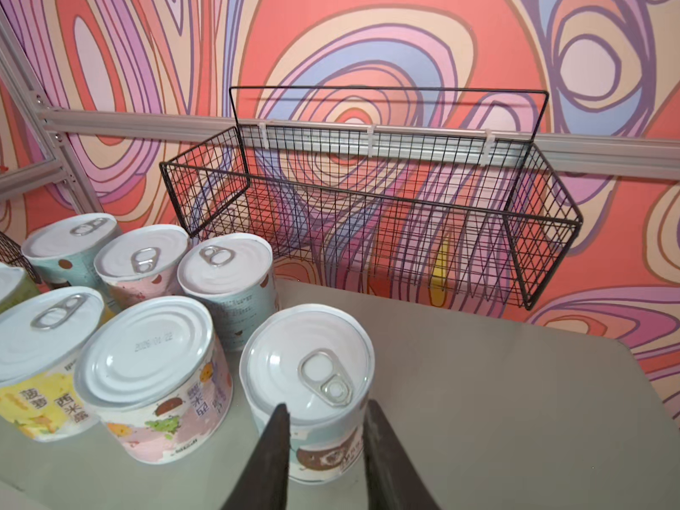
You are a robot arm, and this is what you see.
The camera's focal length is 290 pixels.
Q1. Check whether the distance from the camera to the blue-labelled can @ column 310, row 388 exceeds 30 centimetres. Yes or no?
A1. No.

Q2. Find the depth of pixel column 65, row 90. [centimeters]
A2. 48.0 centimetres.

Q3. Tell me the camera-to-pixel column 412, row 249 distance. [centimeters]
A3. 48.1 centimetres.

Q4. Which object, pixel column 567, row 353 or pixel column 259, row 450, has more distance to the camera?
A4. Pixel column 567, row 353.

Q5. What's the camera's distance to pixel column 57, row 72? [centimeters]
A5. 46.5 centimetres.

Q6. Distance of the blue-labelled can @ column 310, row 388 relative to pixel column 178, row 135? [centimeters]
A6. 45.6 centimetres.

